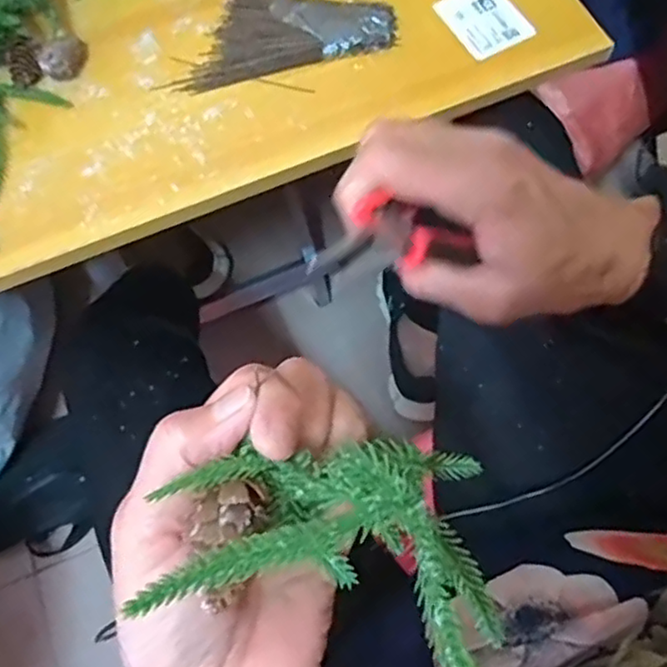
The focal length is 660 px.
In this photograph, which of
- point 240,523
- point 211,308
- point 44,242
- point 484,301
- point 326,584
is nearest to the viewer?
point 240,523

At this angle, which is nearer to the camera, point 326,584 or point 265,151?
point 326,584

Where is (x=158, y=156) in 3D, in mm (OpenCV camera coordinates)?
(-112, -114, 424)

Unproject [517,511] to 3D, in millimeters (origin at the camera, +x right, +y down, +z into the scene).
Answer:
(113, 109, 411)

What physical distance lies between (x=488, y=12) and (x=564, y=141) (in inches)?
4.24

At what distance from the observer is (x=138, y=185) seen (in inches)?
16.40

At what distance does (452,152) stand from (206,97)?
0.242 meters

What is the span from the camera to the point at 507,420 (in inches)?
17.34

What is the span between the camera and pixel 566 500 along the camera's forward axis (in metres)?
0.416

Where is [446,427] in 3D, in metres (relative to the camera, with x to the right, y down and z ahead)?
(0.084, 0.070, 0.497)

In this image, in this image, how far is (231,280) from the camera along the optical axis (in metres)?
0.956

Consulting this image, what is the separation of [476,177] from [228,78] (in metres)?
0.257

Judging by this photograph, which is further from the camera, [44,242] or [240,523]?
[44,242]

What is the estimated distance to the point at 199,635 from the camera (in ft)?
0.645

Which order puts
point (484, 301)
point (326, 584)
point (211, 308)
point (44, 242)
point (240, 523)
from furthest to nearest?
1. point (211, 308)
2. point (44, 242)
3. point (484, 301)
4. point (326, 584)
5. point (240, 523)

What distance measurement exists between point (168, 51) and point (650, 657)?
1.459 ft

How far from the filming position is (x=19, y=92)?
442 millimetres

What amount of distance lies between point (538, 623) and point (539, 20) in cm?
40.6

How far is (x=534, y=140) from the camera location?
0.466 metres

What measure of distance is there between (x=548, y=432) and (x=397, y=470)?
0.263 meters

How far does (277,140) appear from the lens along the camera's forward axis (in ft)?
1.407

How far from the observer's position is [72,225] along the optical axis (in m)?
0.407

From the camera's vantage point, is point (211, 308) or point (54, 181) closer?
point (54, 181)
